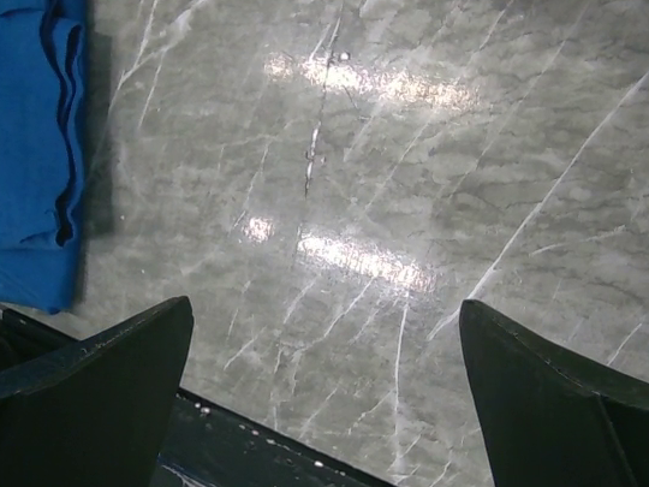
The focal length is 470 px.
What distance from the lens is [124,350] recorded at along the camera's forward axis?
0.348 ft

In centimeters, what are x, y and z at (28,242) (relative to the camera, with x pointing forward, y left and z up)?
(36.7, 22.7, 0.1)

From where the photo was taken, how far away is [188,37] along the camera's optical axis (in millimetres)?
321

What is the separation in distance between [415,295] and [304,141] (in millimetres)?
116

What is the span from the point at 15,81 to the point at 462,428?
15.48 inches

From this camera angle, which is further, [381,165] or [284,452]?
[284,452]

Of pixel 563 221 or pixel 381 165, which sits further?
pixel 381 165

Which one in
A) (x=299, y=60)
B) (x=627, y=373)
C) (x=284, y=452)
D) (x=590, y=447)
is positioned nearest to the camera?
(x=590, y=447)

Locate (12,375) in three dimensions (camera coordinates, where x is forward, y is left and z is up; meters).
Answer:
(0.088, 0.057, -0.024)

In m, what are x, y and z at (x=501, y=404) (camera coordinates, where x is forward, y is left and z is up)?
(0.109, -0.042, -0.038)

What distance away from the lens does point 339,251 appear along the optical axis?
29.6 centimetres

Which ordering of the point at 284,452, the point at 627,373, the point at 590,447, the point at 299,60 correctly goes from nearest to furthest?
the point at 590,447
the point at 627,373
the point at 299,60
the point at 284,452

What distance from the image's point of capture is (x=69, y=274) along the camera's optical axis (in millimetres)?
383

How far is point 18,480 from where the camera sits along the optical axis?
7.2cm

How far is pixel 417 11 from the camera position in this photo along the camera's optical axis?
25.8cm

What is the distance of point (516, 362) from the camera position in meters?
0.099

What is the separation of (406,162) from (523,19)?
93 millimetres

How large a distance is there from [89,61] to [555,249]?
0.349 metres

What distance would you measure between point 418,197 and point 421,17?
98 mm

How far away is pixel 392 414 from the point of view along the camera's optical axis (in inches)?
11.65

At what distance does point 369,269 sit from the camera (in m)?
0.290

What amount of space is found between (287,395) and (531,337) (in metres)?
0.248
